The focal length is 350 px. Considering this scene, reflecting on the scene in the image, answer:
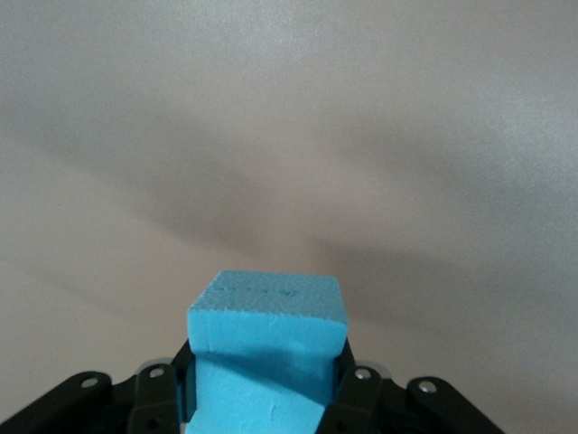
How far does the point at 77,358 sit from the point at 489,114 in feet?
1.49

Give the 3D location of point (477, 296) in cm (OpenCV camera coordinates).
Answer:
(15.0, 6.1, 28.0)

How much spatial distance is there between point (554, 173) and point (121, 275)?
36.1 cm

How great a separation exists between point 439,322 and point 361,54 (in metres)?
0.22

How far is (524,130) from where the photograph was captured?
0.756ft

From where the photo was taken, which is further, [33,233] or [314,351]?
[33,233]

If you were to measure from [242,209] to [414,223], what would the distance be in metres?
0.13

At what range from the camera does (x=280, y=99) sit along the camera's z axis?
0.25m

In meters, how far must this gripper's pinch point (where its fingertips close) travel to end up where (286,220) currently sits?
0.13

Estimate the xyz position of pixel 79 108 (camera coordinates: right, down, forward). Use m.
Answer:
(-0.166, -0.088, 0.272)

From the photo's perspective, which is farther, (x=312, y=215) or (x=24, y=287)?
(x=24, y=287)

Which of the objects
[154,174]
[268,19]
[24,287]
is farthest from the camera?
[24,287]

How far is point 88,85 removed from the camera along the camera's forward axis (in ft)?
0.86

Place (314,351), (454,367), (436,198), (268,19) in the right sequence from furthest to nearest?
(454,367) > (436,198) > (268,19) > (314,351)

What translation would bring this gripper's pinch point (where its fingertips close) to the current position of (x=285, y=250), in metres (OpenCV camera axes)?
(0.005, -0.037, 0.127)

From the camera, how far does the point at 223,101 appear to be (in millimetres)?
253

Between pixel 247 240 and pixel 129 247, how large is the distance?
0.11m

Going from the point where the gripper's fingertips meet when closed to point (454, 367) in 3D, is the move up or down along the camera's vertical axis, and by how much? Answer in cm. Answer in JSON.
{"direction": "down", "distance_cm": 6.8}

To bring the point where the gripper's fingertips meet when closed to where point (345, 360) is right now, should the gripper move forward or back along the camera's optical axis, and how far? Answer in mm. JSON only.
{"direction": "back", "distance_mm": 38}

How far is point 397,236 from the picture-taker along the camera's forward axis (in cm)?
27.2

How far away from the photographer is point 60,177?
0.977ft

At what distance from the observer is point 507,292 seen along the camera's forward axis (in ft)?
0.90

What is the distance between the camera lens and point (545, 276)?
0.27 meters

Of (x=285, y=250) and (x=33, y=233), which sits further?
(x=33, y=233)

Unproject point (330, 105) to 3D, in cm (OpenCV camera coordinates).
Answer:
(2.7, -8.0, 24.3)

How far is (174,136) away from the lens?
0.27 meters

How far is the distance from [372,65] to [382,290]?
0.17 meters
